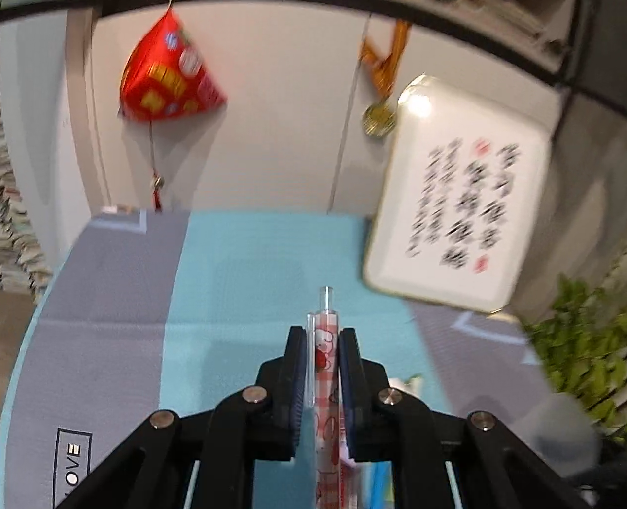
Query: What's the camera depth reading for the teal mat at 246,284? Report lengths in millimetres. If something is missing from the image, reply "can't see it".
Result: 315 mm
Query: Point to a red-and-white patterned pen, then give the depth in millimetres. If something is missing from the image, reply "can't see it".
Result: 327,431, 105 mm
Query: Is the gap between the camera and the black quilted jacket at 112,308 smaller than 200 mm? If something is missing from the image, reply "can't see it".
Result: can't see it
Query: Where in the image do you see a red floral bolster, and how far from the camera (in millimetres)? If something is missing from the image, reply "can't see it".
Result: can't see it
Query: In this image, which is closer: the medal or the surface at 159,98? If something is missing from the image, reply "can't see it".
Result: The surface at 159,98
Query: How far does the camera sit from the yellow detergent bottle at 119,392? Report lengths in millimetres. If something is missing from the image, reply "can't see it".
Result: can't see it
